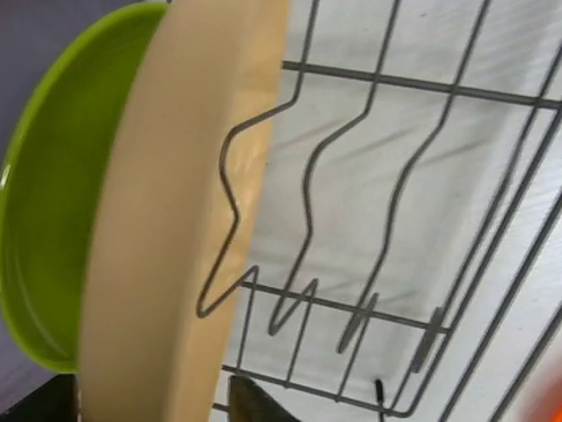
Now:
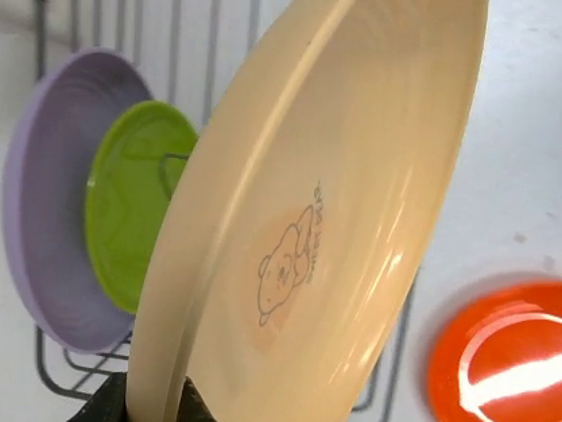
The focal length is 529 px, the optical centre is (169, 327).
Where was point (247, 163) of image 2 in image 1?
moved
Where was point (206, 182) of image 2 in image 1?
moved
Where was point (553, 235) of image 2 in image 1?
out of view
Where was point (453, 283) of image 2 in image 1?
out of view
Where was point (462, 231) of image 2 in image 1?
out of view
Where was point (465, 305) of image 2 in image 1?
out of view
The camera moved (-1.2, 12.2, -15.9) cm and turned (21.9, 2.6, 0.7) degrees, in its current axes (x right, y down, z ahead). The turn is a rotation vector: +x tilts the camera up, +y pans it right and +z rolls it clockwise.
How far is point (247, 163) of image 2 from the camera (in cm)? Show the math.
In image 1: it moved, so can't triangulate
Depth ≈ 8.9 cm
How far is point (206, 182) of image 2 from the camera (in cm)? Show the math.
In image 1: it moved, so can't triangulate
Depth ≈ 9.5 cm
